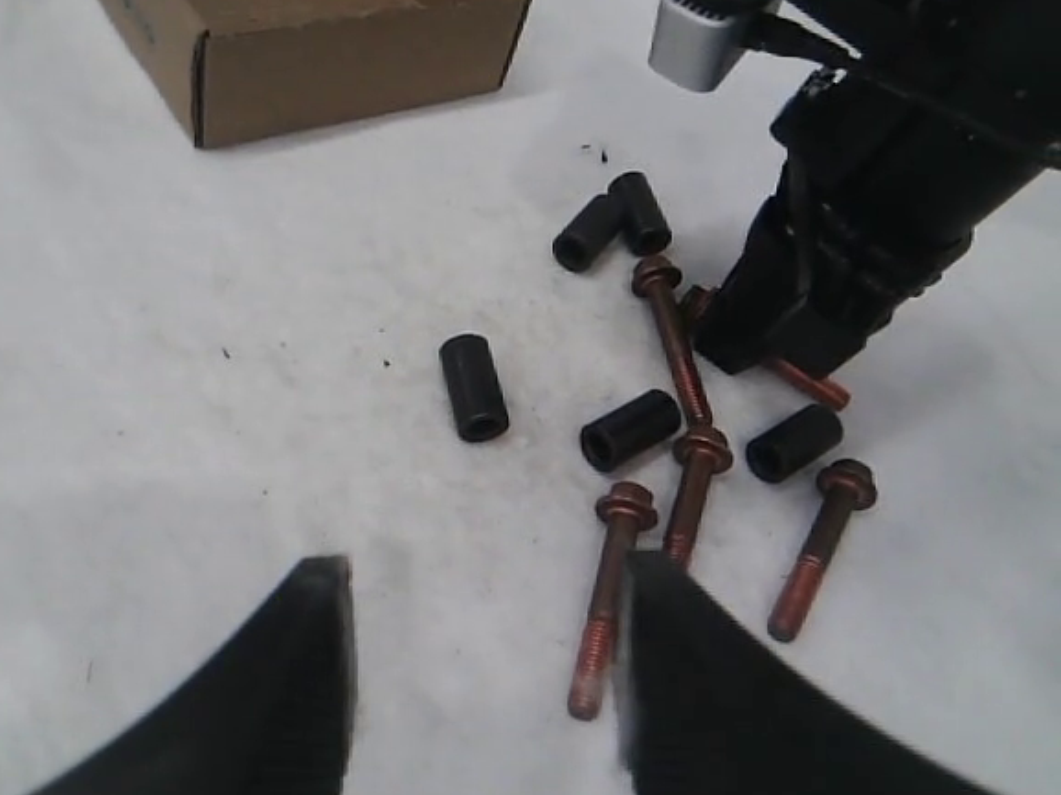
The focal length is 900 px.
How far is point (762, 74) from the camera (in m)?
0.489
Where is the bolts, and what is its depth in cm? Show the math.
Pixel: (606, 571)
Endpoints: (595, 717), (631, 483)
Size in the image = sqrt((631 - 595)^2 + (717 - 483)^2) = 237 px
Real size ≈ 7.0 cm
Distance from the camera = focal length * real size / size in the image = 900 * 7.0 / 237 = 26.6 cm
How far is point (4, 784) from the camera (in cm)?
20.8
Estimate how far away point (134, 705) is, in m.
0.225
